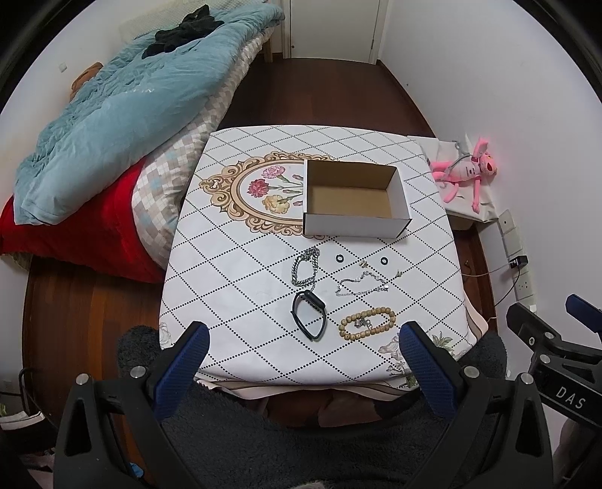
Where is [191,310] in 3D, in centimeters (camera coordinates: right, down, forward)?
(-18.9, 9.3, 35.2)

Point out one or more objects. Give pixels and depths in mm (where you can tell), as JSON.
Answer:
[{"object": "silver chain bracelet", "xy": [305, 265]}, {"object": "wooden bead bracelet", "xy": [367, 323]}, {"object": "thin silver chain", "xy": [361, 284]}, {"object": "patterned table", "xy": [233, 285], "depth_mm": 372}, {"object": "empty white cardboard box", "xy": [353, 203], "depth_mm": 436}, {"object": "blue quilt", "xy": [113, 113]}]

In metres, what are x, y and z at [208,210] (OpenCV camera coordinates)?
(-0.189, -0.090, 0.428)

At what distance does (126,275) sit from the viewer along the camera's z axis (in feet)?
1.940

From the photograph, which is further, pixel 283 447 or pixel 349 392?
pixel 349 392

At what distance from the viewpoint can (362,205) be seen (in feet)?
1.423

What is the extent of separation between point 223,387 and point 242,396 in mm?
40

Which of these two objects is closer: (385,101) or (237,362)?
(237,362)

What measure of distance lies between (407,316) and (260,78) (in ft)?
6.471

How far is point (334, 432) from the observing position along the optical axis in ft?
1.006

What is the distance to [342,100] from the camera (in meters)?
1.323

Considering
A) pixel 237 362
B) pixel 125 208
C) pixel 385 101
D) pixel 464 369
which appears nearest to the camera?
pixel 464 369

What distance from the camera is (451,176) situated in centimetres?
79.1

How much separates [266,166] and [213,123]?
302 millimetres

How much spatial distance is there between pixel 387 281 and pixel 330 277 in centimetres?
10.0

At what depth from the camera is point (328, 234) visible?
408mm

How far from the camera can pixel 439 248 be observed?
0.404 meters

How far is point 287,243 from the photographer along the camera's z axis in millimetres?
403
